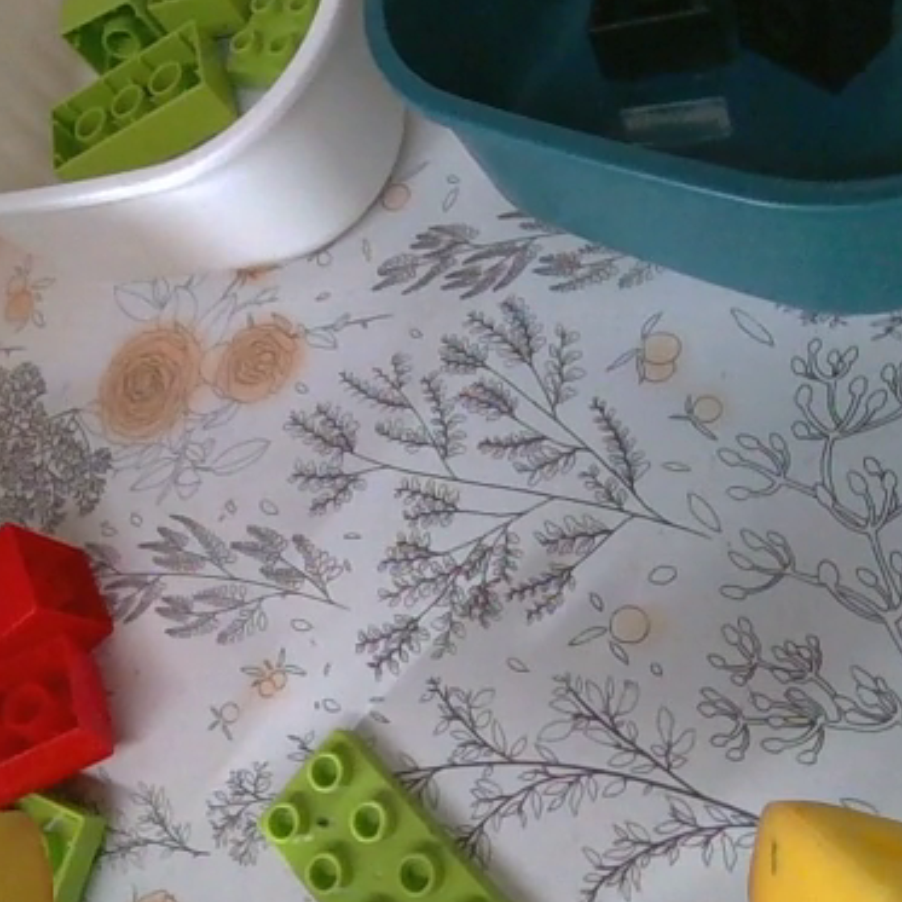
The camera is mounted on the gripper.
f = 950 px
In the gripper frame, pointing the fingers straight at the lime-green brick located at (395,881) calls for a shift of 0.1 cm right and 9.2 cm down.
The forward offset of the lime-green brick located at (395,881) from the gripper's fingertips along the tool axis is 8.2 cm.
